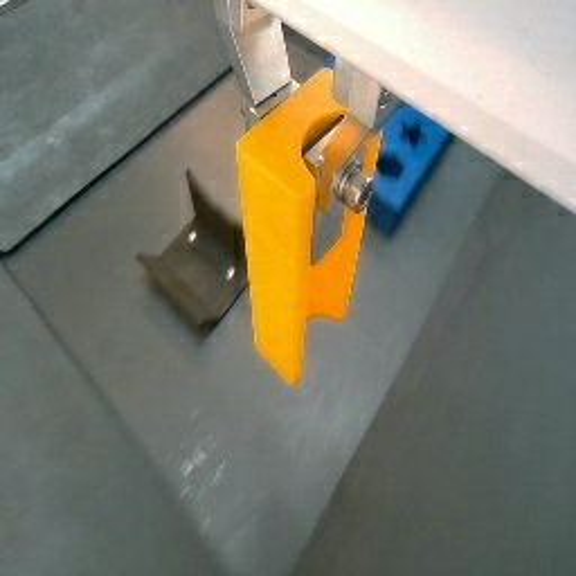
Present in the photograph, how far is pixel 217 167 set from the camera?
0.576 meters

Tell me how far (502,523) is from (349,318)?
0.799 feet

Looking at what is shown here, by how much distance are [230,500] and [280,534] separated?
0.058 meters

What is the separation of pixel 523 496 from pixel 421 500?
2.99 inches

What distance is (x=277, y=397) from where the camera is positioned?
1.376 ft

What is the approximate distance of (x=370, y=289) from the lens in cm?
48.2

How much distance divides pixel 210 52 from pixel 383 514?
0.637m

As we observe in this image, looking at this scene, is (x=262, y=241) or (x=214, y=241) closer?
(x=262, y=241)

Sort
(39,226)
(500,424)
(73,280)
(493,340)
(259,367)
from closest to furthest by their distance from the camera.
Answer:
(500,424), (493,340), (259,367), (73,280), (39,226)

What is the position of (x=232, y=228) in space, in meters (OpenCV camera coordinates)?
(-0.063, -0.058, 0.458)

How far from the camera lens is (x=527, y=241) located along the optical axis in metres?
0.422

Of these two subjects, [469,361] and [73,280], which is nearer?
[469,361]

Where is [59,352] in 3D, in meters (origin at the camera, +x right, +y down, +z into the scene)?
(-0.271, 0.059, 0.425)

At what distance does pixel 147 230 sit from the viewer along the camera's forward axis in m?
0.522

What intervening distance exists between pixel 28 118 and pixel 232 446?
46.8cm

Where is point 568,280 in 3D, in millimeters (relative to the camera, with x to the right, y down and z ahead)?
(287, -6, 348)

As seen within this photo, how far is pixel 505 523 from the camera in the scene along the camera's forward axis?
0.821 ft

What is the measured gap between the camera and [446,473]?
0.991 feet

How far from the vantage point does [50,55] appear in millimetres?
527

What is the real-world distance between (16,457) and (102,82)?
1.457 feet

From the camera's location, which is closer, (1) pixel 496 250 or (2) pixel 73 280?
(1) pixel 496 250

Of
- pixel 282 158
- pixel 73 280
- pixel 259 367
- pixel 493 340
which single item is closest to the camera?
pixel 282 158

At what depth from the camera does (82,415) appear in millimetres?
376
